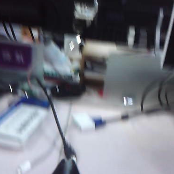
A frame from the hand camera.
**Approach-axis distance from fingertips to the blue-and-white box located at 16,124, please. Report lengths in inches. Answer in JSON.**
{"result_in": 12.2}

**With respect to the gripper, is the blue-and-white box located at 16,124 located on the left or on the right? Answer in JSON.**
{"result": "left"}

